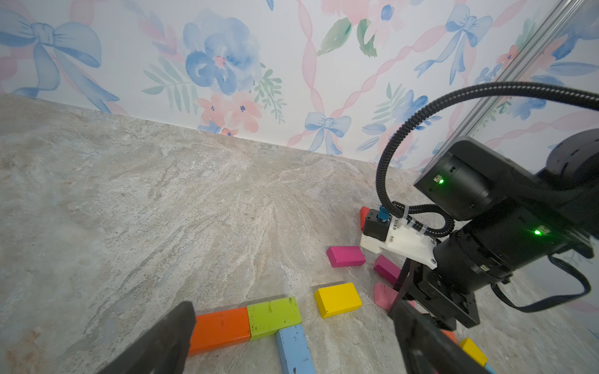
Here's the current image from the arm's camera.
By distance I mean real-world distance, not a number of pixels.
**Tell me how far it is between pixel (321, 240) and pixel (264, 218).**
0.102m

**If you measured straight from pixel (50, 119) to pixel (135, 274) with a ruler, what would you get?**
0.320m

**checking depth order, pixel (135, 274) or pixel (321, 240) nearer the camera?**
pixel (135, 274)

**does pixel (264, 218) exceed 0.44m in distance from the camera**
no

